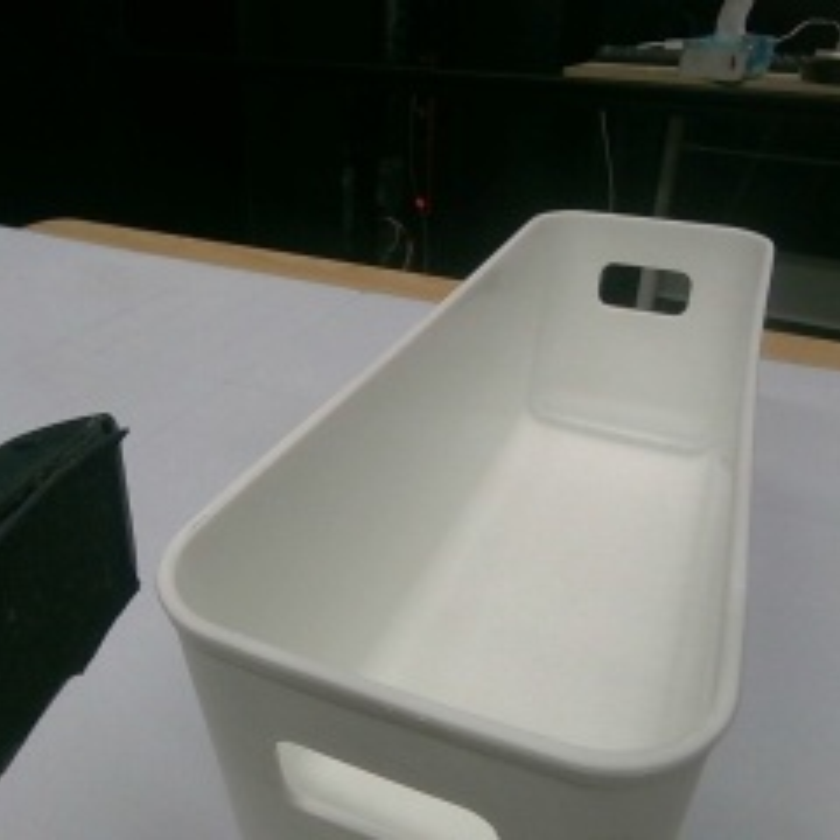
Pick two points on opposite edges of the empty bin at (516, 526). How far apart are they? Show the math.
Physical size ≈ 10.2 cm
Opposite edges: (209, 509), (747, 549)
Size in pixels = √((747 − 209)² + (549 − 509)²) = 539 px
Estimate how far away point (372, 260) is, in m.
2.11
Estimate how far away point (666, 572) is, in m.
0.28
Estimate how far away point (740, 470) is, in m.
0.16
